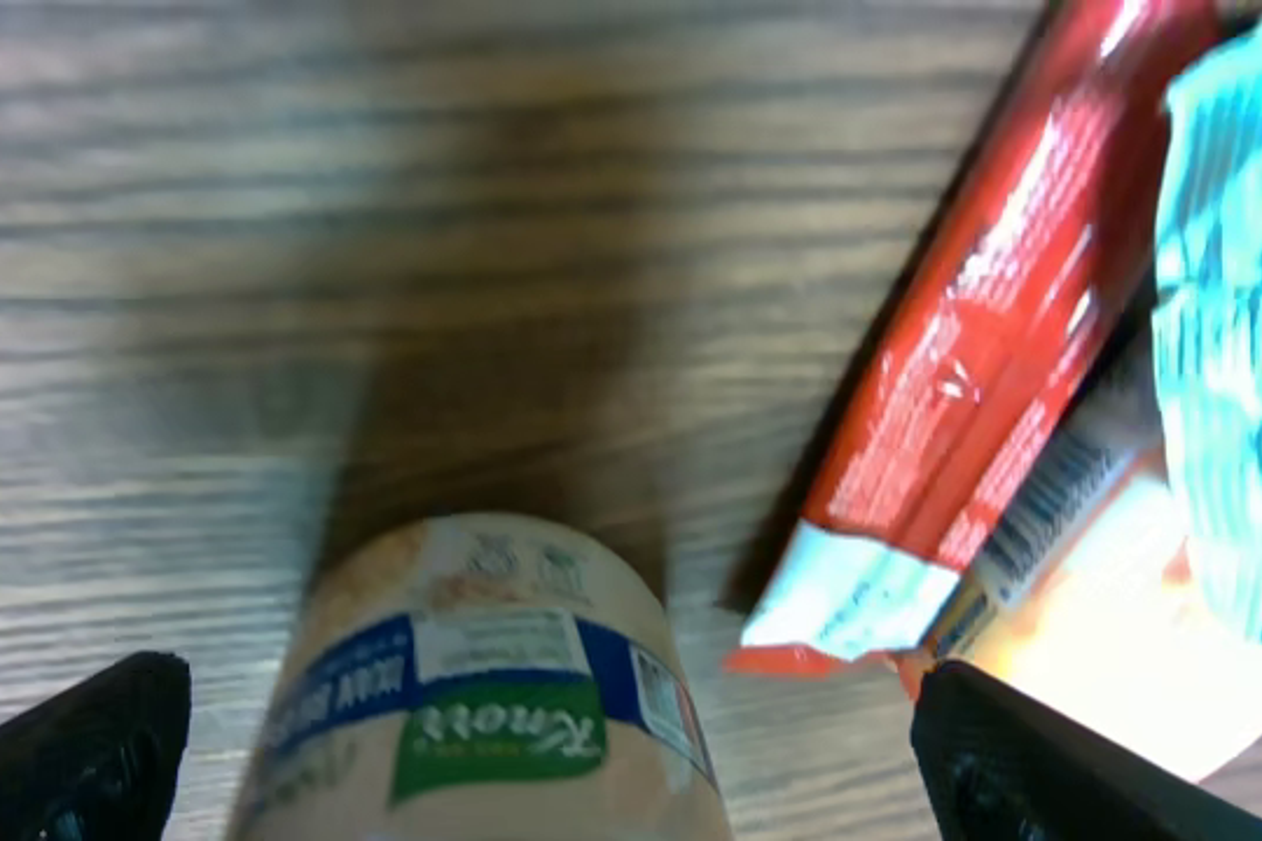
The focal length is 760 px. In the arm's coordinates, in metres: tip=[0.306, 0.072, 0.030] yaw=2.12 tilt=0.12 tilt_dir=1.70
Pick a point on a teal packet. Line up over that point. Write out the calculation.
Teal packet: at (1230, 325)
Where the gripper would land: (555, 695)
Error right in the picture ~ 0.077 m
Error up in the picture ~ 0.045 m
Picture right, in the arm's axes = (cos(yaw), sin(yaw)) = (cos(2.12), sin(2.12)) = (-0.522, 0.853)
Picture up, in the arm's axes = (-sin(yaw), cos(yaw)) = (-0.853, -0.522)
Move = error right * picture right + error up * picture up = 0.077 * (-0.522, 0.853) + 0.045 * (-0.853, -0.522) = (-0.079, 0.042) m
Goal = tip + move = (0.306, 0.072) + (-0.079, 0.042) = (0.227, 0.114) m
Distance to move = sqrt((-0.079)**2 + 0.042**2) = 0.089 m
Lined up to begin with (within 0.02 m)? 0.089 >= 0.02, so no
